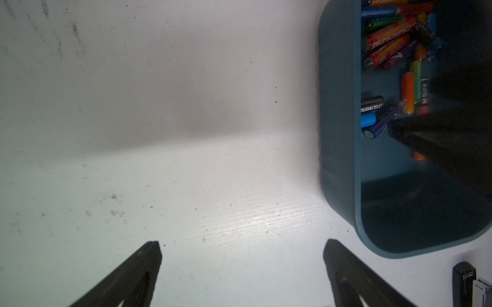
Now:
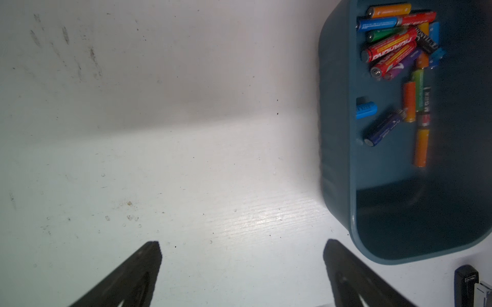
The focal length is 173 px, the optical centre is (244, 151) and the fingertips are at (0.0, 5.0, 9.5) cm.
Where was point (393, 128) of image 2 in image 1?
[394, 121]
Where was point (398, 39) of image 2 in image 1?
[397, 27]
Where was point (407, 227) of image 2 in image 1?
[409, 221]
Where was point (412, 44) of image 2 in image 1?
[405, 37]
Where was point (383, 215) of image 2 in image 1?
[384, 209]
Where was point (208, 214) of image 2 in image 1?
[201, 208]
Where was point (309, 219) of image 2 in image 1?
[308, 215]
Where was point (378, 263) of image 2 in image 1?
[383, 257]
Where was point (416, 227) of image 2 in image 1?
[418, 220]
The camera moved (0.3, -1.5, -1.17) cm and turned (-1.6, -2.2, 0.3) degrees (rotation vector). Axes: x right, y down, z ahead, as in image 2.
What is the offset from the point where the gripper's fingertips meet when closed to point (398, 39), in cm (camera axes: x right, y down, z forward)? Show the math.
Match in image 1: (397, 27)
Lens distortion: small
Corrected for the turn = (397, 27) rotated by (1.6, 2.2, -0.3) degrees = (412, 14)
Parallax in y = 14 − 39 = -25 px
Pixels from centre = 14 − 151 = -137 px
Depth = (focal length × move down − pixels from centre × move ahead) / parallax = (173 × (-1.5) − (-137) × (-1.17)) / (-25) = (-259.5 − 160.29) / (-25) = -419.79 / (-25) = 16.8 cm
Right of the camera ≈ 15.1 cm
Down from the camera ≈ -10.3 cm
From the fingertips = (right, down, depth) − fingertips = (15.1, -10.3, 16.8) − (0.0, 5.0, 9.5) = (15.1, -15.3, 7.3) cm
Between the fingers? no
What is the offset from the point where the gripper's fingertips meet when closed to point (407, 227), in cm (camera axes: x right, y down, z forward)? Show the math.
Match in image 1: (409, 221)
Lens distortion: small
Corrected for the turn = (409, 221) rotated by (1.6, 2.2, -0.3) degrees = (421, 217)
Parallax in x = 421 − 407 = 14 px
Pixels from centre = 421 − 244 = 177 px
Depth = (focal length × move right − pixels from centre × move ahead) / parallax = (173 × 0.3 − 177 × (-1.17)) / 14 = (51.9 − (-207.09)) / 14 = 258.99 / 14 = 18.5 cm
Right of the camera ≈ 17.6 cm
Down from the camera ≈ 7.7 cm
From the fingertips = (right, down, depth) − fingertips = (17.6, 7.7, 18.5) − (0.0, 5.0, 9.5) = (17.6, 2.7, 9.0) cm
Between the fingers? no
